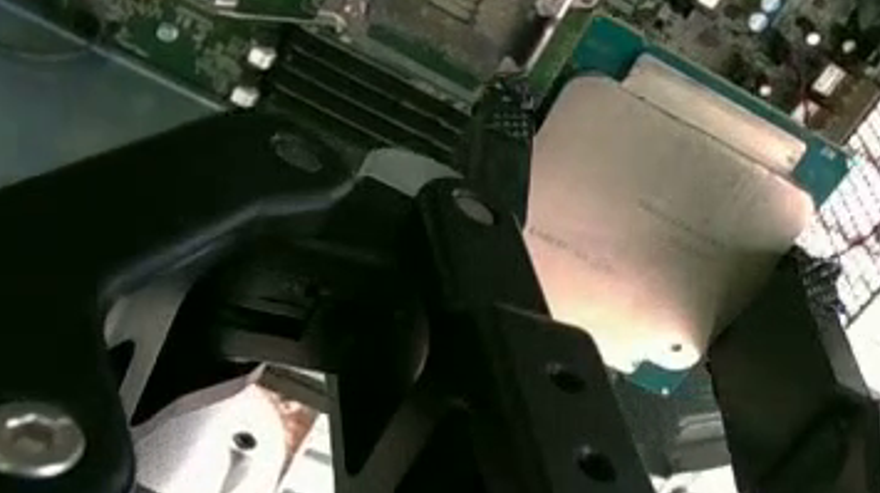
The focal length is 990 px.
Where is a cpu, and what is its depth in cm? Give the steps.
Position in the image: (665, 189)
Edges: (538, 129), (759, 284)
Apparent size = sqrt((759 - 538)^2 + (284 - 129)^2) = 270 px
Physical size ≈ 4.1 cm
Distance = focal length * physical size / apparent size = 990 * 4.1 / 270 = 15.0 cm
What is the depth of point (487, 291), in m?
0.097
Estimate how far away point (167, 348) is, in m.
0.098
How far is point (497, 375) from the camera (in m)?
0.084
